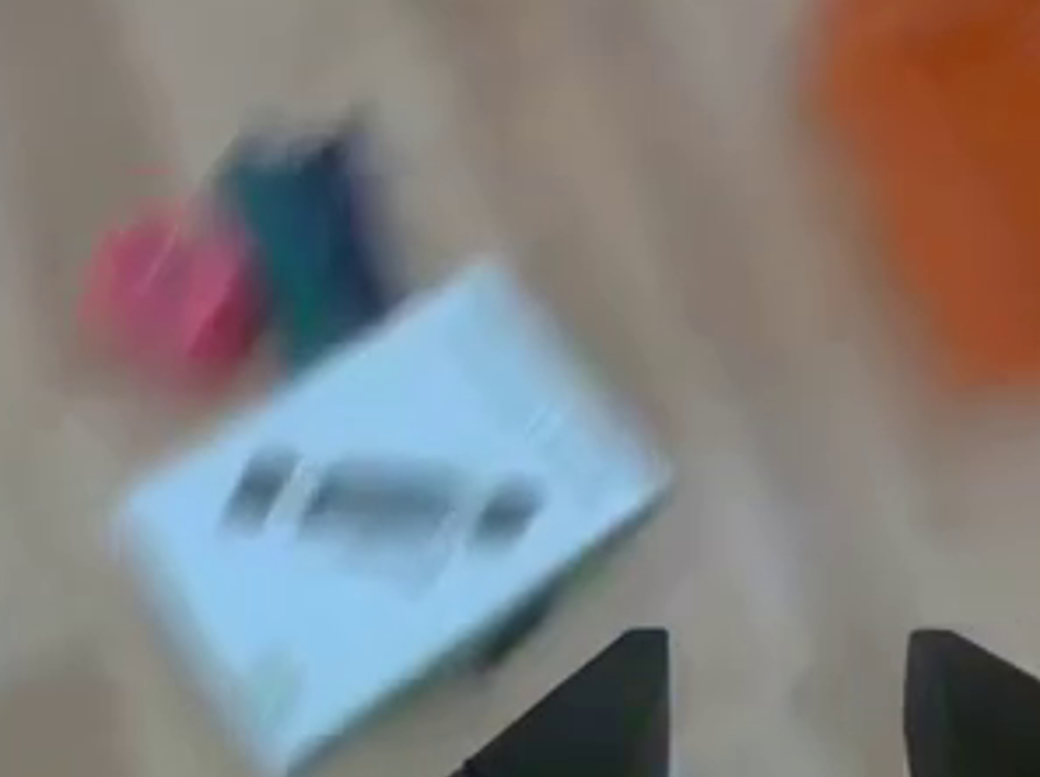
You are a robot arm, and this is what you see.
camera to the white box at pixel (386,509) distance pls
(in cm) 28.8 centimeters
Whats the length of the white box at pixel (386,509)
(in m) 0.121 meters
